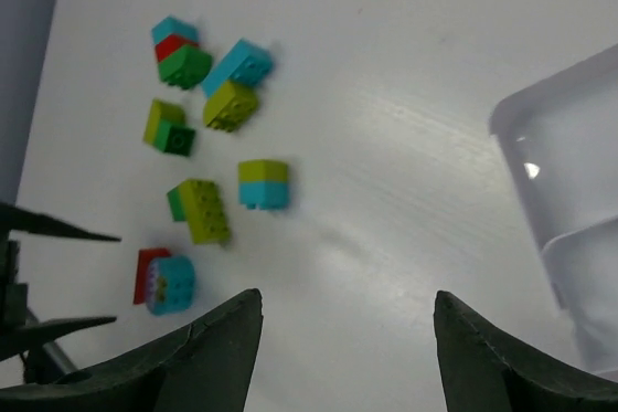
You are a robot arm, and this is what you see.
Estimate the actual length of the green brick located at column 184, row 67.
51 mm
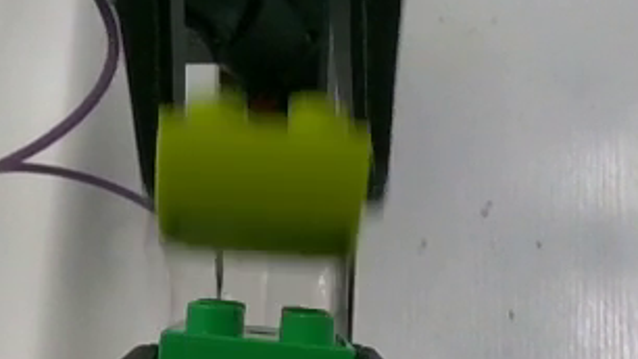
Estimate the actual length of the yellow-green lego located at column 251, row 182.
31 mm
